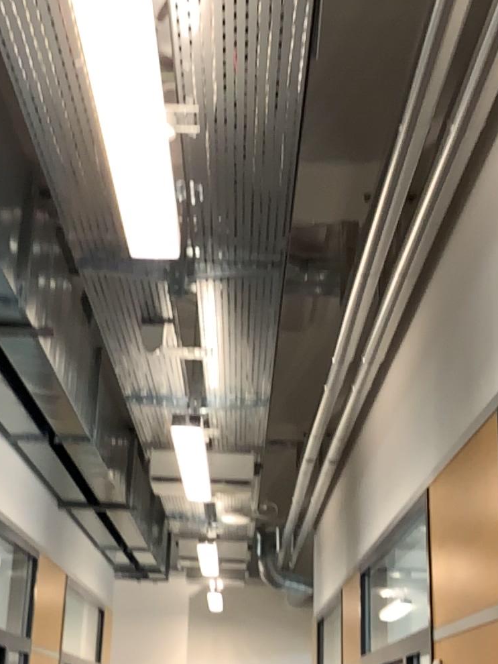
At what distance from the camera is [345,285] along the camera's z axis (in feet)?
13.9

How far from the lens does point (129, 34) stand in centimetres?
190

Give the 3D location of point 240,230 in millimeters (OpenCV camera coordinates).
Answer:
(-29, -307, 3290)

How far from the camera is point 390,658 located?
448 centimetres

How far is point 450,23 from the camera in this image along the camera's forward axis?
2544 mm

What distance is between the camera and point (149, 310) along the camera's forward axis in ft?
13.1

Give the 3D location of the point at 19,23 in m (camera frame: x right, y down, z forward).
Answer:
(-0.52, -0.70, 2.43)

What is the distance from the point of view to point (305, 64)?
279 centimetres

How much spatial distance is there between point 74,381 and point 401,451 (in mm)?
1400

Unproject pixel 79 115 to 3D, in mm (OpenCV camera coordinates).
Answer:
(-417, -532, 2639)

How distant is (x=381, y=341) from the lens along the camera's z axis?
4565 millimetres

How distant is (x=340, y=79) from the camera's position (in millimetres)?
3643

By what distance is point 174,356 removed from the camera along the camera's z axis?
14.7ft
